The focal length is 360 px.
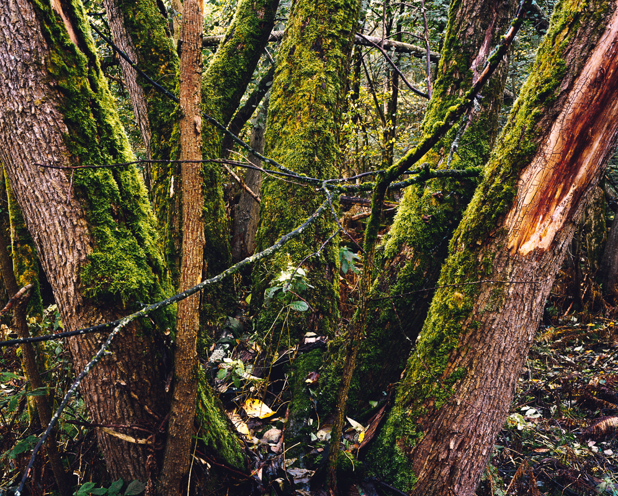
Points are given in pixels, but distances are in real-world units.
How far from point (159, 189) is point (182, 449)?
2265 millimetres

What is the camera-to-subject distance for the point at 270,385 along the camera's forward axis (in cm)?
268

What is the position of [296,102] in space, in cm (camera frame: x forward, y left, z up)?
(322, 12, 132)

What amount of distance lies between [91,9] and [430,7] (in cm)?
455

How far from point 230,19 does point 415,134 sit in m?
3.88

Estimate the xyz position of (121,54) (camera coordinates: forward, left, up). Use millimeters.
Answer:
(1728, 913, 943)

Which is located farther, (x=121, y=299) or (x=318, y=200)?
(x=318, y=200)

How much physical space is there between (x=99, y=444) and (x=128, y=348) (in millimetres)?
564

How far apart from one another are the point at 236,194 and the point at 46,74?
4686 millimetres

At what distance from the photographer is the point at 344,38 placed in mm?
3338

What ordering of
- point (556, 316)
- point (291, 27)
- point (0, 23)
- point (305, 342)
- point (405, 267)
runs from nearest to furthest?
point (0, 23) → point (405, 267) → point (305, 342) → point (291, 27) → point (556, 316)

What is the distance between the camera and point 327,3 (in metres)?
3.26

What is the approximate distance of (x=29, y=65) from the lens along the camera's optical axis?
4.88ft

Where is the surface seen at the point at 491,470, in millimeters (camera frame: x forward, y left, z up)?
(2398, -1234, -1506)

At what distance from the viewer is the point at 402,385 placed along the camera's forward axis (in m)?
2.10

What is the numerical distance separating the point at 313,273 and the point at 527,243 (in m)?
1.59

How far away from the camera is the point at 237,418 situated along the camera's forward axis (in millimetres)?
2406

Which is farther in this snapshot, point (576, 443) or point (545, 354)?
point (545, 354)

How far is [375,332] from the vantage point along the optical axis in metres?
2.36

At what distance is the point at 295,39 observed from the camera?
3336 mm

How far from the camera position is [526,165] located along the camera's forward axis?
5.77 ft

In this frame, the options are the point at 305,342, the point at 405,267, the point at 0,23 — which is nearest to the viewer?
the point at 0,23
